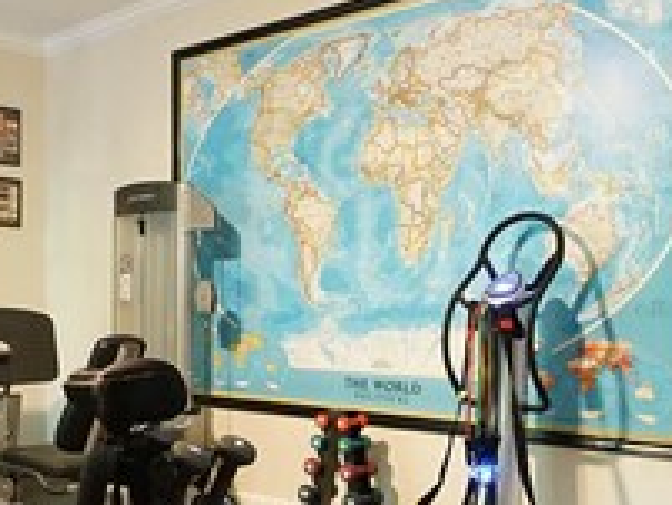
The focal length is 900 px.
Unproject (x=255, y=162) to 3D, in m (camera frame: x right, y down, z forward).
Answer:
(-0.43, -0.45, 4.57)

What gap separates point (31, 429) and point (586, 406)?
3.53 metres

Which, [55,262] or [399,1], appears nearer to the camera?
[399,1]

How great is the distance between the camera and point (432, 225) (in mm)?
3963

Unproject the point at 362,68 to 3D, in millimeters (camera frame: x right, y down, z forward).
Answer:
(92, -827, 4228)

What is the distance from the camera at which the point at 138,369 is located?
1.49 meters

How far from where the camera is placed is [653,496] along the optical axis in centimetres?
335

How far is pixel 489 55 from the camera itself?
3862 mm

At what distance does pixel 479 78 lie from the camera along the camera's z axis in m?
3.88

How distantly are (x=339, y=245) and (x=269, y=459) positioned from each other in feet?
3.73

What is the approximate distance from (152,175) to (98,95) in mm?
725

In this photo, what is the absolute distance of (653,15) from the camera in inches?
137

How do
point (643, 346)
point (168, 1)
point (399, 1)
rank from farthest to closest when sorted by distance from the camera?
point (168, 1)
point (399, 1)
point (643, 346)

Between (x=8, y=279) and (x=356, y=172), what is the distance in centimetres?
250

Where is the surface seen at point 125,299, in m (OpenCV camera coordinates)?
(-1.17, 0.26, 4.80)

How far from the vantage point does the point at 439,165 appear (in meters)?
3.96

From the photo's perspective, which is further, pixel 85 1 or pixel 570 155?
pixel 85 1

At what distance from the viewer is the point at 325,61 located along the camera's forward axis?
435cm

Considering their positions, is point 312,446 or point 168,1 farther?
point 168,1

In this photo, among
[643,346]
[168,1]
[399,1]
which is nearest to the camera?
[643,346]

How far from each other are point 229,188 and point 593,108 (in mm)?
1883

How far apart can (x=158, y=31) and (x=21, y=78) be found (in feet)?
3.66

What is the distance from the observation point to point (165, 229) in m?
4.65
